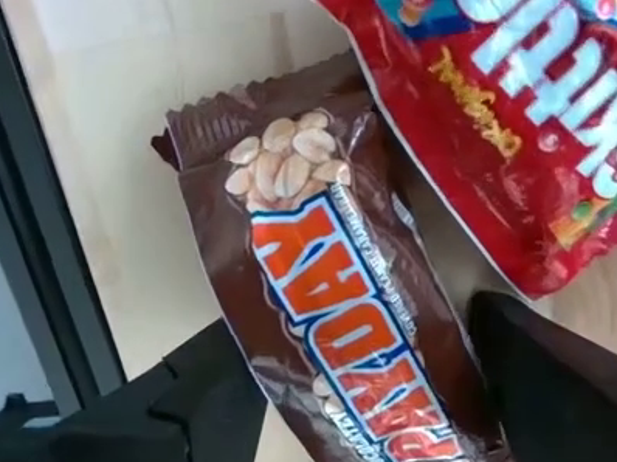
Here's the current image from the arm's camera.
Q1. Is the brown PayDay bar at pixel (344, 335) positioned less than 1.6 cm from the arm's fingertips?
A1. No

